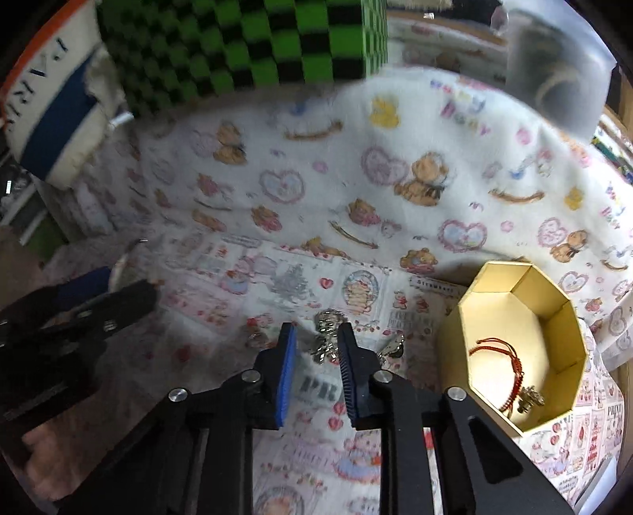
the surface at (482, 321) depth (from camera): 14.9cm
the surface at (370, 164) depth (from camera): 13.0cm
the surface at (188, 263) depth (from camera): 20.5cm
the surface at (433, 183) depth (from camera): 12.4cm
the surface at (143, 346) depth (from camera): 15.0cm
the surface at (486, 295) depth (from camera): 16.2cm
